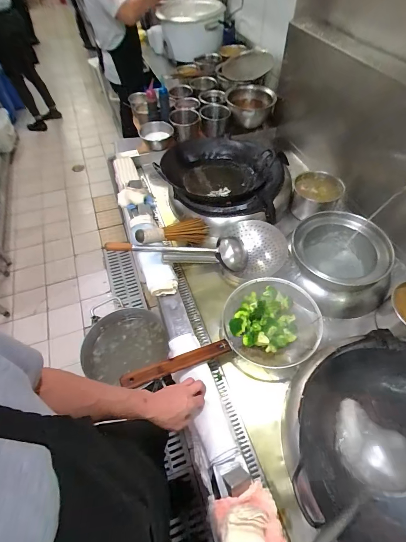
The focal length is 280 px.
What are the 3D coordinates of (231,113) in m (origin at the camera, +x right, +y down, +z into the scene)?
(0.148, -0.819, 1.484)

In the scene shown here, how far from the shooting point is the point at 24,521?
0.753 ft

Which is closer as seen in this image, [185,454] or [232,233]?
[232,233]

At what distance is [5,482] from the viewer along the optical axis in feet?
0.76

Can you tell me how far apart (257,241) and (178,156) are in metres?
0.53

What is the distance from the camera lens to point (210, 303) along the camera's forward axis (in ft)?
3.31

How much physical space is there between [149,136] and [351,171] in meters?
0.99

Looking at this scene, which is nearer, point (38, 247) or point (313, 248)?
point (313, 248)

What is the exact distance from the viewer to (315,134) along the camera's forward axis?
1348 mm

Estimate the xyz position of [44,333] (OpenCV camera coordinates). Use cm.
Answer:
(-95.1, 37.1, 170.2)

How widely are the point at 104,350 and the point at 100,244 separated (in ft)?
4.35

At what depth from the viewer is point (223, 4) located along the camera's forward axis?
176.1cm

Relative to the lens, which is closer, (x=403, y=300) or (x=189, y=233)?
(x=403, y=300)

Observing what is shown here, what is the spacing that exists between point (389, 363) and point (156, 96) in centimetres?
144.2

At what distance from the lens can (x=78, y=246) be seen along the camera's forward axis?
2121 mm

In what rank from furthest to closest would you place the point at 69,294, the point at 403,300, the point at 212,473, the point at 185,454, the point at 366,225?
the point at 69,294
the point at 185,454
the point at 366,225
the point at 403,300
the point at 212,473

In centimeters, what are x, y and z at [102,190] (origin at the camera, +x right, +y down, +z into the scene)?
(-89.1, -71.1, 252.6)

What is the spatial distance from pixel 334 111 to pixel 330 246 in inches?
25.97

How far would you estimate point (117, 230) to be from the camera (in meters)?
2.23

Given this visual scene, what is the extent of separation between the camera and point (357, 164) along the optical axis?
1.26m

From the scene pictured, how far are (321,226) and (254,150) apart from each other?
18.99 inches

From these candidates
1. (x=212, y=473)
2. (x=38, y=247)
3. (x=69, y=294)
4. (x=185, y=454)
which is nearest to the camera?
(x=212, y=473)

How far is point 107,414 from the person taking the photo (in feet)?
1.81
